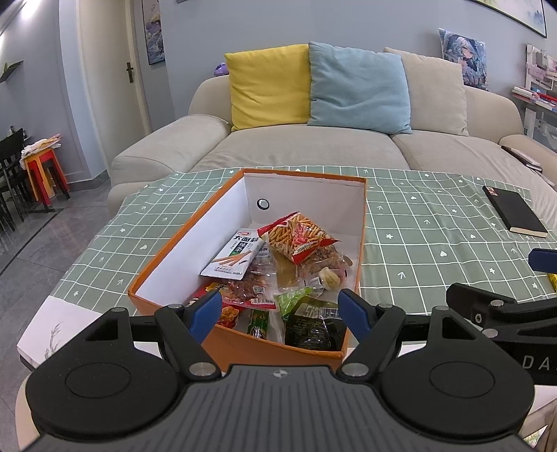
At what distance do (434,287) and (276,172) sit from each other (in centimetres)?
31.2

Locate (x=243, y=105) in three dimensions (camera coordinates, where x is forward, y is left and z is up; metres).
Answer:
(1.074, 0.165, 0.576)

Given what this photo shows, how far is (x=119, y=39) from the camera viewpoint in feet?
5.662

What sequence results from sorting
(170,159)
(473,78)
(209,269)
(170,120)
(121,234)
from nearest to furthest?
(209,269) < (121,234) < (170,159) < (473,78) < (170,120)

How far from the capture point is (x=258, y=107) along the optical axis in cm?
106.3

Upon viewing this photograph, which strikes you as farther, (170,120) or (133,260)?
(170,120)

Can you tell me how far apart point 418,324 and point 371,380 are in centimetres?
4.0

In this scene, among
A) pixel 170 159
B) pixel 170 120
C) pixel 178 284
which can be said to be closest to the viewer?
pixel 178 284

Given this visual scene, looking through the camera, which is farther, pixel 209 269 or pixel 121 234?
pixel 121 234

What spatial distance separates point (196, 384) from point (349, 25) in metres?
1.536

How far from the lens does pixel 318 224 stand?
0.453m

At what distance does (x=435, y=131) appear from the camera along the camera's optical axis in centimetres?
95.8

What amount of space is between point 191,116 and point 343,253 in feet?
3.590

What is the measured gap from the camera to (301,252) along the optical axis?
34.2 cm

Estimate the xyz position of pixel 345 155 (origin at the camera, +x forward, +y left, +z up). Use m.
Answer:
(0.753, -0.199, 0.236)

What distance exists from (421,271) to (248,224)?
0.317 m

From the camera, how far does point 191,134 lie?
954 mm

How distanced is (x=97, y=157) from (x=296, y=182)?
226.9 centimetres

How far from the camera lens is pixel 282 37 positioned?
1109mm

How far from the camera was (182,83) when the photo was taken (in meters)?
1.342

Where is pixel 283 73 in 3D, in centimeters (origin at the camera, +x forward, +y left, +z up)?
(98.9, -1.6, 70.1)

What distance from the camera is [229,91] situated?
1146 mm

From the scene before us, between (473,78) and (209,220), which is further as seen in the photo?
(473,78)
